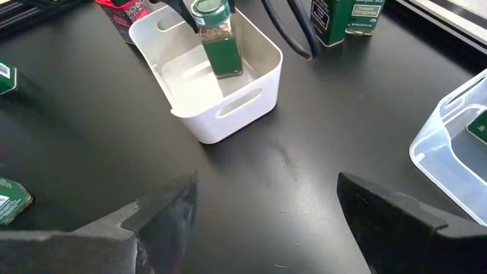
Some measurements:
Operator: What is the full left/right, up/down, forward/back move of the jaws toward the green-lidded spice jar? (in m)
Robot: left 0.046 m; up 0.060 m; forward 0.239 m
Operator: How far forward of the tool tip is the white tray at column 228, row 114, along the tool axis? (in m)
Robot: about 0.178 m
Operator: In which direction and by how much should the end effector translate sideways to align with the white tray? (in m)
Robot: left 0.031 m
